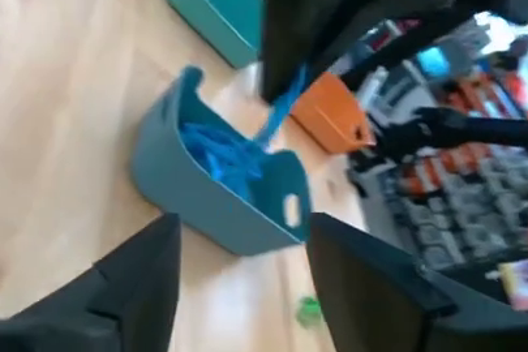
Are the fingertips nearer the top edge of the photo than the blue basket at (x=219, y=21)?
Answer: no
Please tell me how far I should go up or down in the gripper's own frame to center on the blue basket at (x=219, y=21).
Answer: up: 0.044 meters
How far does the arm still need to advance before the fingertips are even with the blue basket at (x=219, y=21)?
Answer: 0.407 meters
